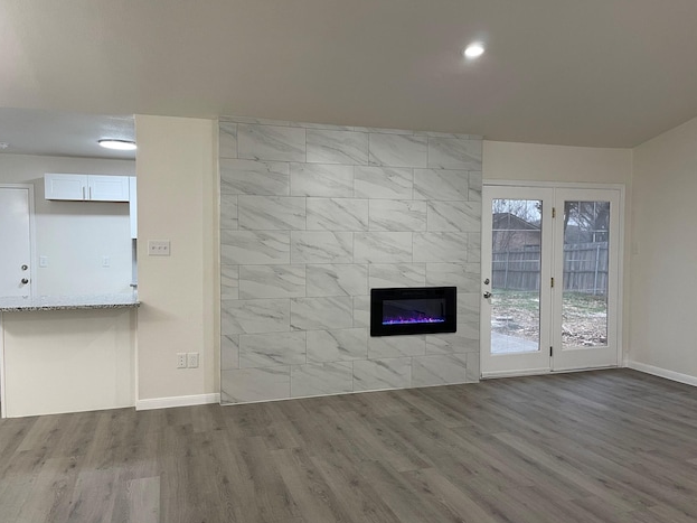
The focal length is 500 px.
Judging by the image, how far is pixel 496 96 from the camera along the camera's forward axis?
4033mm

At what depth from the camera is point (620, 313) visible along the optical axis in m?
5.48

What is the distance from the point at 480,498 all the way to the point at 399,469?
51 cm

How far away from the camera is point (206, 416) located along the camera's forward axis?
3877 millimetres

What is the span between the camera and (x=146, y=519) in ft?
7.90

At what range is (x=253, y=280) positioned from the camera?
419 cm

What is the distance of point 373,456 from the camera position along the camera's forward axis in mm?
3140

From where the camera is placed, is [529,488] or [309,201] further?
[309,201]

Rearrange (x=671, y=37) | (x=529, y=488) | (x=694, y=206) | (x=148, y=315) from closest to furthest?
(x=529, y=488)
(x=671, y=37)
(x=148, y=315)
(x=694, y=206)

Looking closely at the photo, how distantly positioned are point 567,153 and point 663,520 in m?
3.75

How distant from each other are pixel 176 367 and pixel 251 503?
1.86m

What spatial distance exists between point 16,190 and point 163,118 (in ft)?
9.12

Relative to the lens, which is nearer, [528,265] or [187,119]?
[187,119]

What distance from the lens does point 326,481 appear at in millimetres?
2810

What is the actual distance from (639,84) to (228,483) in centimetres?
418

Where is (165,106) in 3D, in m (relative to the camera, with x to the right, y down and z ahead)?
(-1.43, -1.21, 3.87)

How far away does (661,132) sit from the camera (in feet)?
16.5

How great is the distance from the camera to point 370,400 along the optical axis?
169 inches

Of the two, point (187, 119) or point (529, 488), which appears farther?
point (187, 119)

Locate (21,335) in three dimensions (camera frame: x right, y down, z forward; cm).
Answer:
(-254, 57, 385)

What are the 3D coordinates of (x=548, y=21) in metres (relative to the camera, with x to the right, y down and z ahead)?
(1.25, -1.49, 3.10)

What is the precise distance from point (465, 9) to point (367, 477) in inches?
109

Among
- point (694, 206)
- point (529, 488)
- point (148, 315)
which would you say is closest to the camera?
point (529, 488)
